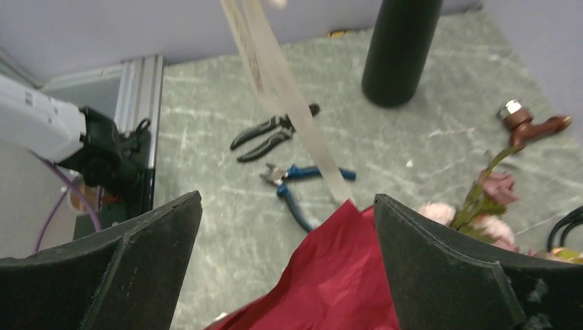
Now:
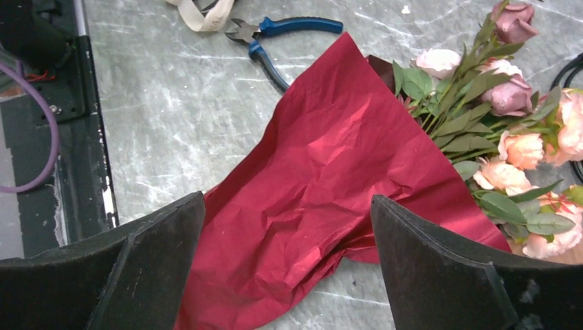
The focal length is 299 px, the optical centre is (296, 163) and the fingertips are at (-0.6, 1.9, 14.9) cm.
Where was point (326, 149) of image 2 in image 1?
[333, 291]
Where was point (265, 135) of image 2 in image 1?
[282, 276]
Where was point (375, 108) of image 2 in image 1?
[375, 259]
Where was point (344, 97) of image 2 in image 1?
[349, 248]
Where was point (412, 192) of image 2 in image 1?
out of view
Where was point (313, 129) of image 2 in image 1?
[322, 272]
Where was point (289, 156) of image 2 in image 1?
[301, 294]
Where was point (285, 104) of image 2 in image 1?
[300, 251]
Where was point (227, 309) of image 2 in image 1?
out of view
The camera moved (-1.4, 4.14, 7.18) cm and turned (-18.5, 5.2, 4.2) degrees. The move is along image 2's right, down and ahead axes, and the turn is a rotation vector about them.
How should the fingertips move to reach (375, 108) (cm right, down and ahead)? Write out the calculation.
In image 1: (375, 259)
Lens distortion: small
Corrected for the turn = (375, 259) rotated by (18.5, -5.2, -4.2) degrees = (346, 154)
Disparity in y = 154 - 108 = 46 px
Pixels from centre = 154 - 163 = -9 px
Depth = (focal length * move down - pixels from centre * move ahead) / disparity = (299 * 4.14 - (-9) * 7.18) / 46 = (1237.86 - (-64.62)) / 46 = 1302.48 / 46 = 28.3 cm
Right of the camera = (x - centre x) * depth / focal length = (375 - 296) * 28.3 / 299 = 7.5 cm
Down from the camera = (y - centre y) * depth / focal length = (108 - 163) * 28.3 / 299 = -5.2 cm
Offset = (right, down, depth) - fingertips = (7.5, -5.2, 28.3) - (-0.6, 1.9, 14.9) = (8.1, -7.1, 13.4) cm
Is that point where the fingertips would close? no
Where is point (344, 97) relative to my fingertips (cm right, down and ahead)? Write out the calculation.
In image 1: (349, 248)
Lens distortion: small
Corrected for the turn = (349, 248) rotated by (18.5, -5.2, -4.2) degrees = (322, 146)
Disparity in y = 146 - 97 = 49 px
Pixels from centre = 146 - 163 = -17 px
Depth = (focal length * move down - pixels from centre * move ahead) / disparity = (299 * 4.14 - (-17) * 7.18) / 49 = (1237.86 - (-122.06)) / 49 = 1359.92 / 49 = 27.8 cm
Right of the camera = (x - centre x) * depth / focal length = (344 - 296) * 27.8 / 299 = 4.5 cm
Down from the camera = (y - centre y) * depth / focal length = (97 - 163) * 27.8 / 299 = -6.1 cm
Offset = (right, down, depth) - fingertips = (4.5, -6.1, 27.8) - (-0.6, 1.9, 14.9) = (5.1, -8.0, 12.9) cm
Is that point where the fingertips would close? no
